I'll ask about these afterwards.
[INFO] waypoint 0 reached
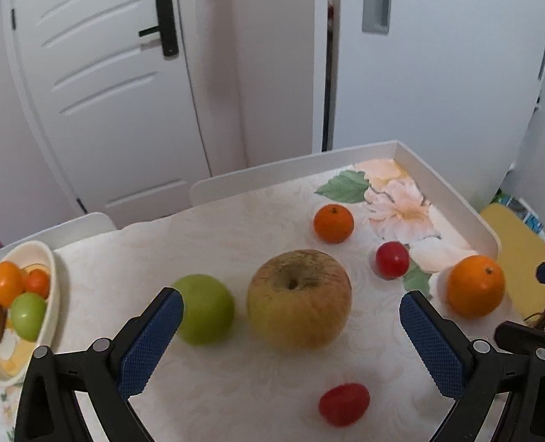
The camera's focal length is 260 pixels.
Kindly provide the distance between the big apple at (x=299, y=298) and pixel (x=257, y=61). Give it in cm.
Roughly 60.7 cm.
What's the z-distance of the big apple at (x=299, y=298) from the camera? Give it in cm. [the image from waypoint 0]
Roughly 14.2 cm.
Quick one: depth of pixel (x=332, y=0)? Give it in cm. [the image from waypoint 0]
Roughly 21.9 cm.
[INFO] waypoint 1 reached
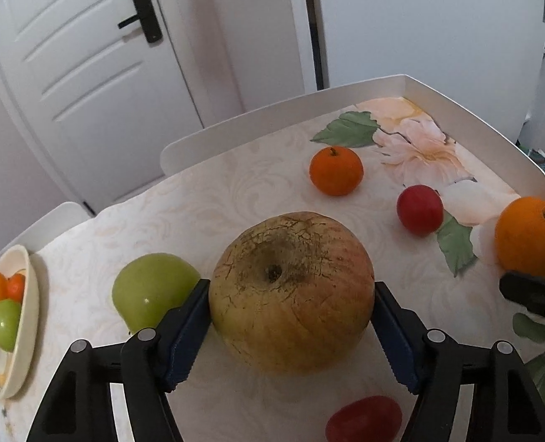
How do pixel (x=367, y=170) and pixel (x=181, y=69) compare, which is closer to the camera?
Pixel (x=367, y=170).
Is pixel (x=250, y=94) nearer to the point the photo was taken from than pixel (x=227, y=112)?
Yep.
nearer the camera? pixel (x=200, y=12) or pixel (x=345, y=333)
Pixel (x=345, y=333).
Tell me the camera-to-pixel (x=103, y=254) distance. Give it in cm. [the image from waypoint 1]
Roughly 19.5 cm.
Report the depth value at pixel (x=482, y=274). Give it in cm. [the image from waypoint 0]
Roughly 15.2 cm.
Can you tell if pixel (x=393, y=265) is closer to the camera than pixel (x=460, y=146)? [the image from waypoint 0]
Yep.
